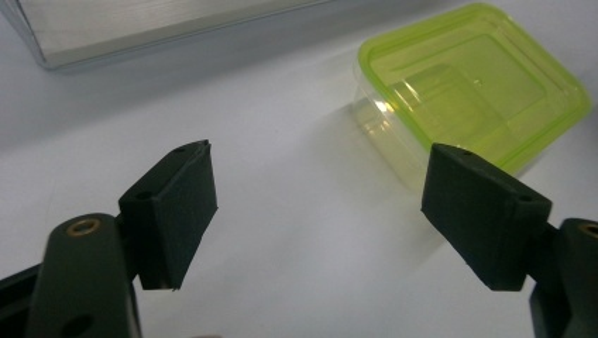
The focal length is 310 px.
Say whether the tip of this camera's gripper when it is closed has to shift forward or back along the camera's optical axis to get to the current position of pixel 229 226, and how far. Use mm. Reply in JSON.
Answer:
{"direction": "forward", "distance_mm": 61}

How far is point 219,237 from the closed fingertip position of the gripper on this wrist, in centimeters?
8.5

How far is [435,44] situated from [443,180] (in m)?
0.155

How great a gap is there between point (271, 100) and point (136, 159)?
9.3 centimetres

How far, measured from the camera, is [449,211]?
9.5 cm

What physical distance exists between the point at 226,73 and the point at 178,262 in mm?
165

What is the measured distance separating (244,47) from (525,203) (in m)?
0.208

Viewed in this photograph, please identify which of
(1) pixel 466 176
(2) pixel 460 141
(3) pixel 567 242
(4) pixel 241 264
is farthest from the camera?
(2) pixel 460 141

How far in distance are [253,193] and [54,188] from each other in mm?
102

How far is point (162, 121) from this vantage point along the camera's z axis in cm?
18.7

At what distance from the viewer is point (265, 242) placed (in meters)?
0.169

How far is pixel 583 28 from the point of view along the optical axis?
352mm

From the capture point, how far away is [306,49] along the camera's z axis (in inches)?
9.49

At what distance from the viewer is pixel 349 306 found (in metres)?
0.164

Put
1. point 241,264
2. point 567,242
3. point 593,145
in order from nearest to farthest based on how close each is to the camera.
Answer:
point 567,242 → point 241,264 → point 593,145

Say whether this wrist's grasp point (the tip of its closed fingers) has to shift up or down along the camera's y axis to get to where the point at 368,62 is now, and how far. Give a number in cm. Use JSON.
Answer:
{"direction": "up", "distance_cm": 6.0}

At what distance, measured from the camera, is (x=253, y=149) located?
19.3 cm

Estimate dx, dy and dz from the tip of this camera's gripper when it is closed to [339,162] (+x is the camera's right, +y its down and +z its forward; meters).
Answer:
(0.022, 0.000, 0.095)

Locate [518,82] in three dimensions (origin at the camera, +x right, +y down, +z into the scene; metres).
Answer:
(0.157, -0.063, 0.218)

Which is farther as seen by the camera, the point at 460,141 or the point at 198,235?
the point at 460,141

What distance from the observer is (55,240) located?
0.065 metres

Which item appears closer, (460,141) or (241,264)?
(241,264)

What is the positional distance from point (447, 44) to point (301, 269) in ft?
0.605

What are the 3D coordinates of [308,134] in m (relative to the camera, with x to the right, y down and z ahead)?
(0.006, -0.024, 0.207)

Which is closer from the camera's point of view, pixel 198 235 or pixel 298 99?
pixel 198 235

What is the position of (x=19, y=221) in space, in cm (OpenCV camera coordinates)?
(-13.5, 2.5, 14.7)

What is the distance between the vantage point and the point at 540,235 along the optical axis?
0.075 m
